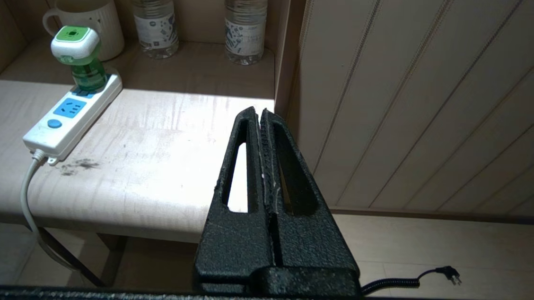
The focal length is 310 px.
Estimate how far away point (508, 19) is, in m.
0.507
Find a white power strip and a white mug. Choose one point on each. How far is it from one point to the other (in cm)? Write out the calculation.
White power strip: at (55, 133), depth ≈ 39.9 cm
White mug: at (81, 1), depth ≈ 50.8 cm
Offset in the image plane ≈ 22.1 cm
Depth offset = 50.8 - 39.9 = 10.9 cm
Total distance = √(offset in the image plane² + depth offset²) = √(22.1² + 10.9²) = 24.6 cm
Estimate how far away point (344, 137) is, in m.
0.764
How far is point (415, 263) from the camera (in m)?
1.046
